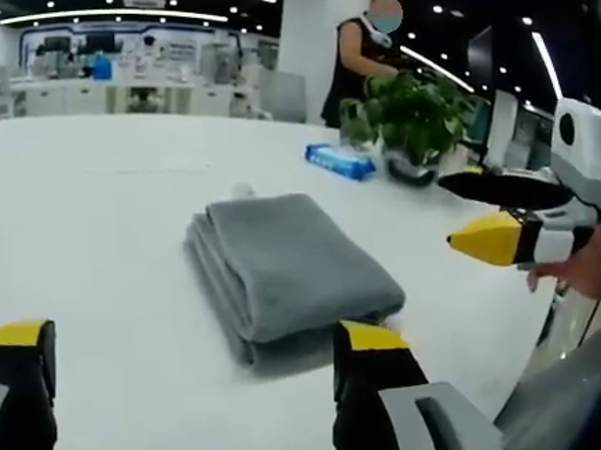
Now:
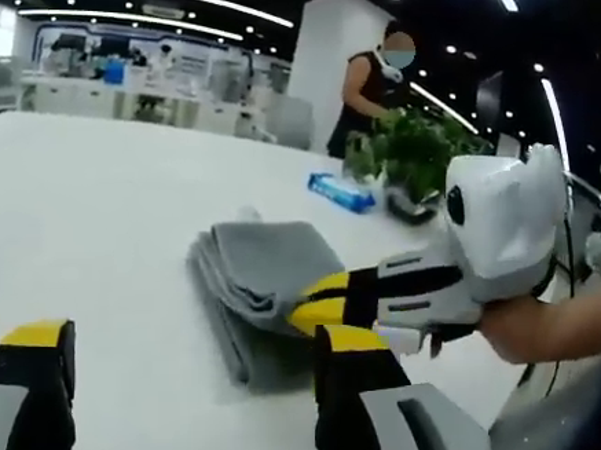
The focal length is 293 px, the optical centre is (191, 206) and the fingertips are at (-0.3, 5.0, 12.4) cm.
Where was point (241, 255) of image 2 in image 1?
[237, 234]
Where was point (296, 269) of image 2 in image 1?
[295, 242]
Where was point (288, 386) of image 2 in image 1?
[296, 365]
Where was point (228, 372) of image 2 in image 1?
[232, 353]
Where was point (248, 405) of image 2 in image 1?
[254, 385]
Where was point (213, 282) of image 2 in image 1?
[211, 264]
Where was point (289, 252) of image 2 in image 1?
[287, 226]
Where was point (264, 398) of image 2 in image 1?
[271, 378]
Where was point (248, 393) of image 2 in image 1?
[253, 374]
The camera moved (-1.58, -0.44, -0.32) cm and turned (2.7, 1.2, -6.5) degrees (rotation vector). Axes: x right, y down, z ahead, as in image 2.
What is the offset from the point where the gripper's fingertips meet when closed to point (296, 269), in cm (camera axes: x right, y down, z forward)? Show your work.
Same point in image 1: (295, 242)
Lens distortion: too large to triangulate
Depth ≈ 27.9 cm
Right of the camera ≈ 10.6 cm
Down from the camera ≈ 6.4 cm
Offset = (right, down, depth) - fingertips = (10.6, 6.4, 27.9) - (-0.3, 5.0, 12.4) = (10.9, 1.4, 15.5) cm
Between the fingers? no
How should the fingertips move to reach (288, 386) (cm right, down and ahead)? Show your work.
Same point in image 1: (296, 365)
Lens distortion: too large to triangulate
Depth ≈ 19.1 cm
Right of the camera ≈ 7.6 cm
Down from the camera ≈ 14.2 cm
Offset = (right, down, depth) - fingertips = (7.6, 14.2, 19.1) - (-0.3, 5.0, 12.4) = (7.9, 9.2, 6.7) cm
Between the fingers? no
